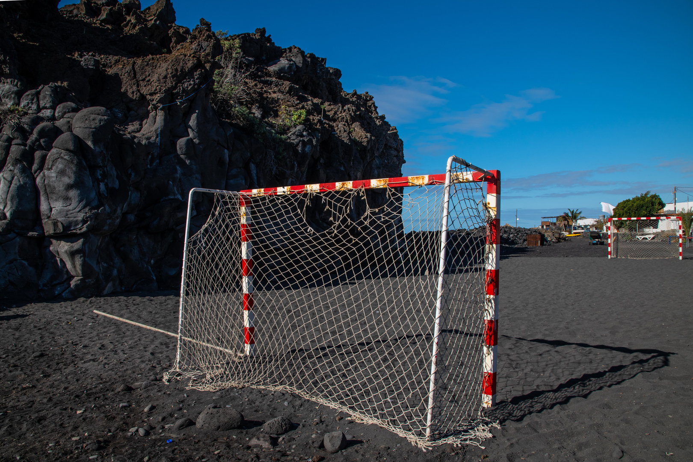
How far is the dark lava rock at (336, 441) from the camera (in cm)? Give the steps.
Endpoints: (323, 441), (346, 441)
Physical size ≈ 15.8 cm
Size in pixels = 346 − 323 = 23 px
Focal length ≈ 390 px
Distance = focal length × physical size ÷ size in pixels = 390 × 15.8 ÷ 23 = 267.9 cm
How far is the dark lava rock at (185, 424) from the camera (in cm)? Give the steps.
Endpoints: (173, 427), (192, 420)
Physical size ≈ 15.8 cm
Size in pixels = √((192 − 173)² + (427 − 420)²) = 20 px
Distance = focal length × physical size ÷ size in pixels = 390 × 15.8 ÷ 20 = 308.1 cm
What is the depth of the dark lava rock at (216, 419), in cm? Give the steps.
Endpoints: (196, 419), (243, 420)
Physical size ≈ 34.9 cm
Size in pixels = √((243 − 196)² + (420 − 419)²) = 47 px
Distance = focal length × physical size ÷ size in pixels = 390 × 34.9 ÷ 47 = 289.6 cm
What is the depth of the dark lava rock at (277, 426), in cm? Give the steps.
Endpoints: (263, 430), (291, 421)
Physical size ≈ 21.3 cm
Size in pixels = √((291 − 263)² + (430 − 421)²) = 29 px
Distance = focal length × physical size ÷ size in pixels = 390 × 21.3 ÷ 29 = 286.4 cm
